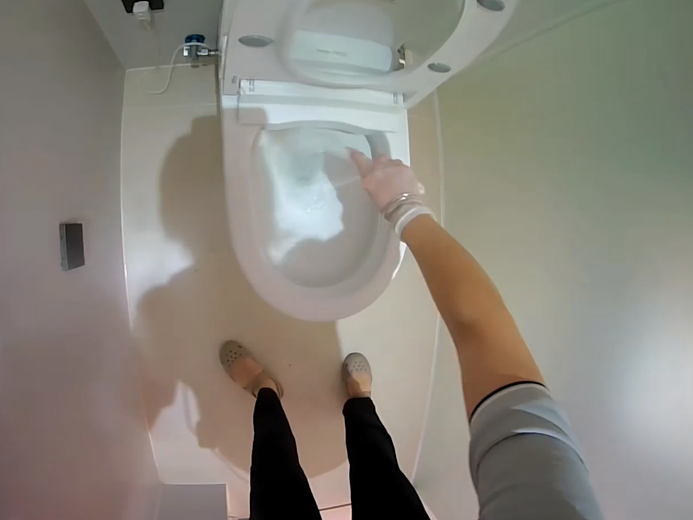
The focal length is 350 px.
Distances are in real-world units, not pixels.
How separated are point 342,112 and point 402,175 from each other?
19.7cm

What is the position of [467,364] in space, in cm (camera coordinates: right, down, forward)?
(12.2, 10.0, 31.7)

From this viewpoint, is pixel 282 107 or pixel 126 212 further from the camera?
pixel 126 212

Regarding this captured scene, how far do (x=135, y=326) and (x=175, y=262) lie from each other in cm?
23.6

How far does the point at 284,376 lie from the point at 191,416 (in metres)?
0.347

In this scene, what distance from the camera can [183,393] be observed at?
3.168ft

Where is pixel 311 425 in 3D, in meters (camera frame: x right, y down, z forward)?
(-0.106, 0.593, 1.144)

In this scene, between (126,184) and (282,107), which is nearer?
(282,107)

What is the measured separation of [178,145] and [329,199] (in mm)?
476

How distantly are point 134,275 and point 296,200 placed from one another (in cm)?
53.4

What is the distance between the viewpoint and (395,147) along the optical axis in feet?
2.232

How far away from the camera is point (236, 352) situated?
0.989 m

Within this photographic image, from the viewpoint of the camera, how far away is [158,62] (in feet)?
2.657

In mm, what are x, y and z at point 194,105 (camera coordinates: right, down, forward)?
(-432, -468, 889)

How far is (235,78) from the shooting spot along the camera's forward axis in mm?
484

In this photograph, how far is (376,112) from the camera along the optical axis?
0.639 m

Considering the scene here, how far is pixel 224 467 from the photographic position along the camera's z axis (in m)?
1.043

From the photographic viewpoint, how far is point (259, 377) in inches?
39.25

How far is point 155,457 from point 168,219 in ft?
2.841

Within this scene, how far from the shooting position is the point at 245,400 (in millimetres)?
1015
